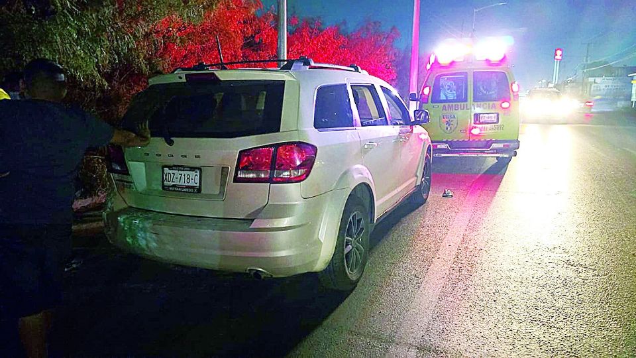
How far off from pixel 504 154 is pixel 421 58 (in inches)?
971

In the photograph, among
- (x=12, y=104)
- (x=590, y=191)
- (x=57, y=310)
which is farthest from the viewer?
(x=590, y=191)

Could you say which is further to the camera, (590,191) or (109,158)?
(590,191)

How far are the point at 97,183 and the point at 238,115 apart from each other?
3.81 meters

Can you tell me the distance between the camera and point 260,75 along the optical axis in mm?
3412

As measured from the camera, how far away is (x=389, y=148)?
4.81 meters

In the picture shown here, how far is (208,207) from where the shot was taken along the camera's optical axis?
3.22 m

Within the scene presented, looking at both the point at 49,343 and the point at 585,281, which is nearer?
the point at 49,343

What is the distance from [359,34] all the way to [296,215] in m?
22.3

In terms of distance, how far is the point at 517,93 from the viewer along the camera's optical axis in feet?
30.2

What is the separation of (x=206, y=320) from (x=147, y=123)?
1.49 meters

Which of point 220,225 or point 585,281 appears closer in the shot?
point 220,225

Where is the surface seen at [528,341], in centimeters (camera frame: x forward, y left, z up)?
(315, -139, -107)

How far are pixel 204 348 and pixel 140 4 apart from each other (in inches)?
164

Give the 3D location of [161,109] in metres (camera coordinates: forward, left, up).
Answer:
(3.59, 1.18, 0.52)

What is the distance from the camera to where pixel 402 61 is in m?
38.8

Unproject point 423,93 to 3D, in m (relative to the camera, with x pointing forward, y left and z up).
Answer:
(9.62, -2.12, 1.74)

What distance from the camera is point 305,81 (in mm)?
3492

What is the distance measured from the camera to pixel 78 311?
3.62 meters

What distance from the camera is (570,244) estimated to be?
16.5 ft

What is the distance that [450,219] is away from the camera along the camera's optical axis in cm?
611

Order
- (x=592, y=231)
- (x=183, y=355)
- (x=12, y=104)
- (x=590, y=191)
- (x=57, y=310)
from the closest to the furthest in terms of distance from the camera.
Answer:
1. (x=12, y=104)
2. (x=183, y=355)
3. (x=57, y=310)
4. (x=592, y=231)
5. (x=590, y=191)

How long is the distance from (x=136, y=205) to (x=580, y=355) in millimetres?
3166
